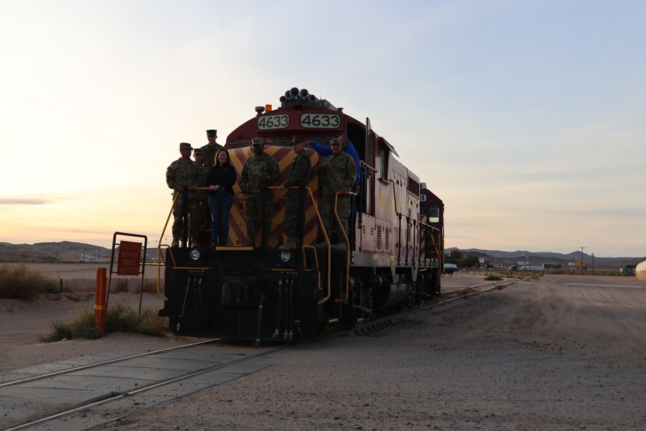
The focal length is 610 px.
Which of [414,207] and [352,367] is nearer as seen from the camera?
[352,367]

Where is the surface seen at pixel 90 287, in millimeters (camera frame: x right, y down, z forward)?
(-9051, 2818, 23601)

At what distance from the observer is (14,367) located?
26.4 feet

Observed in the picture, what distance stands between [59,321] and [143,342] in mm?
2398

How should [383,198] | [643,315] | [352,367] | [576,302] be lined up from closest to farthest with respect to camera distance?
[352,367] → [383,198] → [643,315] → [576,302]

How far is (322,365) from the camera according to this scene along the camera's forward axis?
8.21 metres

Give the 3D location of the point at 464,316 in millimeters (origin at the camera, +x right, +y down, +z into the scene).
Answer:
(3724, 2679, 16091)

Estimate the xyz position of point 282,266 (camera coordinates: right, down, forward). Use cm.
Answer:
(-62, 79, 935)

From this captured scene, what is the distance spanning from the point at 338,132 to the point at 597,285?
3586 centimetres

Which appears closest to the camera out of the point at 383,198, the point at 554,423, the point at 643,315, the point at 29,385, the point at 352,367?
the point at 554,423

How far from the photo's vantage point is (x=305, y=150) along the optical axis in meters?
9.74

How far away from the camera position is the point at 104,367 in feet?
25.7

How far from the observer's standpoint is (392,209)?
14.1 meters

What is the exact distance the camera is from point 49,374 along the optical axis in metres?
7.25

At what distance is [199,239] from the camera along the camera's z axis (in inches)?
406

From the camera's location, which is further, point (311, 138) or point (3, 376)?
point (311, 138)

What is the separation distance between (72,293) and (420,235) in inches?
480

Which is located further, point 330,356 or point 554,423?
point 330,356

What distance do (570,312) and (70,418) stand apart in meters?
15.4

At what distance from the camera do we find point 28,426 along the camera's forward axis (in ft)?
16.9

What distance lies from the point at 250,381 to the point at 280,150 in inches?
175

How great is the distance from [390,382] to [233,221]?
175 inches

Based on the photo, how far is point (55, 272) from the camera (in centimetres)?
4258
